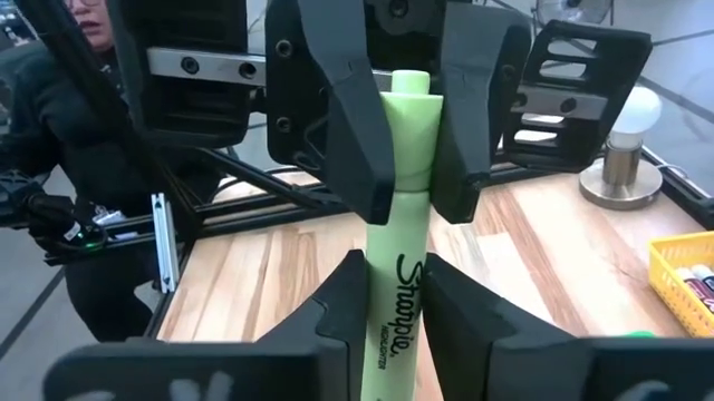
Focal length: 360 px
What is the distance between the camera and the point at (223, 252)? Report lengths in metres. 0.585 metres
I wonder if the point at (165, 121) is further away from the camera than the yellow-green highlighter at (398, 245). Yes
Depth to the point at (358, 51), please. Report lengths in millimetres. 100 millimetres
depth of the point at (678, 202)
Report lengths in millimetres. 477 millimetres
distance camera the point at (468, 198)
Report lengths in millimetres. 76 millimetres
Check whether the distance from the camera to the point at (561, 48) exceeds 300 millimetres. No
